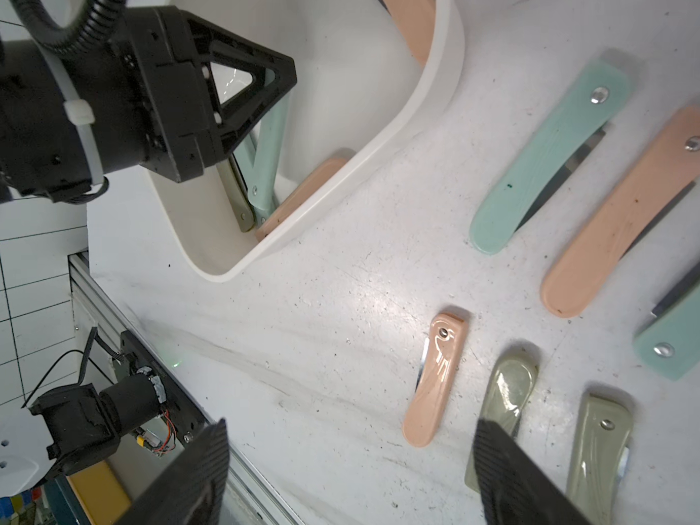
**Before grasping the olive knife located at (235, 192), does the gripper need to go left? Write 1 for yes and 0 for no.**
1

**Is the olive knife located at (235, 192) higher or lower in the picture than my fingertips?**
higher

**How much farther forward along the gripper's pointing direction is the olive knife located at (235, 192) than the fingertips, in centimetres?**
22.4 cm

